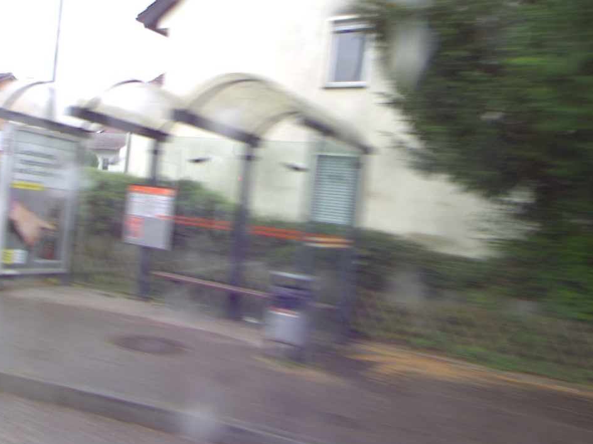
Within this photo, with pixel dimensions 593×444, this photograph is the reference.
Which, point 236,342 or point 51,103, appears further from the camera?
point 51,103

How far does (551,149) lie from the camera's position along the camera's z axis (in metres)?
7.11

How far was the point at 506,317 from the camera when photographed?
730cm

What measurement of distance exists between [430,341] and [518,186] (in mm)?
1900

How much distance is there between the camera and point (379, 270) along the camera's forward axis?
25.7 ft

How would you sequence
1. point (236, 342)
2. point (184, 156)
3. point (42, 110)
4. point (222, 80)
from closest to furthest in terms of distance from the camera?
1. point (222, 80)
2. point (236, 342)
3. point (42, 110)
4. point (184, 156)

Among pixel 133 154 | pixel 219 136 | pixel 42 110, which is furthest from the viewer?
pixel 133 154

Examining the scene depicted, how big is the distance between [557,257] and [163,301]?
4962 mm

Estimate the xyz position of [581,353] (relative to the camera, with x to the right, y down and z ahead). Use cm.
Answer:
(291, 132, 691)

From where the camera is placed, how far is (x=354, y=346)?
7376mm

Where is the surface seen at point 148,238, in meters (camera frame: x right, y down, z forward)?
(-2.09, 0.22, 8.49)

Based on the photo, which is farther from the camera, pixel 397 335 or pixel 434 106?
pixel 397 335

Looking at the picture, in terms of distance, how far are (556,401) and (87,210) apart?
7.12 meters

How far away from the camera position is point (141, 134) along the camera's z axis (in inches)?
321

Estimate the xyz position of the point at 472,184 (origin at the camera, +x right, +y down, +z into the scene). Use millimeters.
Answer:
(1803, -380, 6852)

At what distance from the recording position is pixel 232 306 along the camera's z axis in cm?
794

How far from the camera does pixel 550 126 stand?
5.65m

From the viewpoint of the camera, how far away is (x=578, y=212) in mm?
6848

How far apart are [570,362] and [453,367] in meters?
1.14

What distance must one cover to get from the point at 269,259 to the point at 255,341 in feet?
5.32

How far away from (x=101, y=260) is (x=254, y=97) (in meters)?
4.07

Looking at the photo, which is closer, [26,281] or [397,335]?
[397,335]

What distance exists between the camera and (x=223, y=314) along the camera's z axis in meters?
8.04
